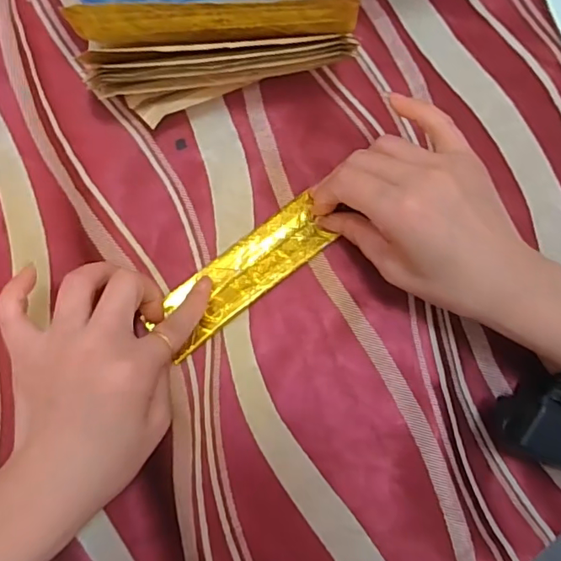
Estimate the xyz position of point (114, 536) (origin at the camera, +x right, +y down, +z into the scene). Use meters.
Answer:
(-0.095, 0.147, 0.305)

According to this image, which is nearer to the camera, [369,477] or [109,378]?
[109,378]

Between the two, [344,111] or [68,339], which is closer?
[68,339]

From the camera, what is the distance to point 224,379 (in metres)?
0.310

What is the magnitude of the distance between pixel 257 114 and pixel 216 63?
5.4cm

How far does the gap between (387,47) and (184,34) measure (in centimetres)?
14.1

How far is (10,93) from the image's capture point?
0.339 metres

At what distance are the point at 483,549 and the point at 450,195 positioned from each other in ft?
0.672

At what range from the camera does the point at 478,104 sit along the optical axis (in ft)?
1.151

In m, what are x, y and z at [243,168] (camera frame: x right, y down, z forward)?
(-0.023, -0.070, 0.331)

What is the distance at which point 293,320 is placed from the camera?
32.4 centimetres

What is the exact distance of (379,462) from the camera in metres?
0.312

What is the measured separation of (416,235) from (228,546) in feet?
0.645

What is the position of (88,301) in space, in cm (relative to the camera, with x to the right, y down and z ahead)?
(-9.6, 1.0, 26.4)

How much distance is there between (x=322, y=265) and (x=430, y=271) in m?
0.076

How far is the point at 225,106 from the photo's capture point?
33.6 cm

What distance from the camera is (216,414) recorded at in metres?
0.305

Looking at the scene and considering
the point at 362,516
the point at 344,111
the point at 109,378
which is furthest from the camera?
the point at 344,111

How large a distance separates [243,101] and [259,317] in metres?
0.138

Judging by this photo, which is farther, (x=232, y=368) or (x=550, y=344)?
(x=232, y=368)

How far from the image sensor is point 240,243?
32.4 cm

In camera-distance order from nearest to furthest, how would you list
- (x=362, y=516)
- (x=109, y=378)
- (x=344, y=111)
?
(x=109, y=378), (x=362, y=516), (x=344, y=111)

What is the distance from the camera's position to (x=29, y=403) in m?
0.261
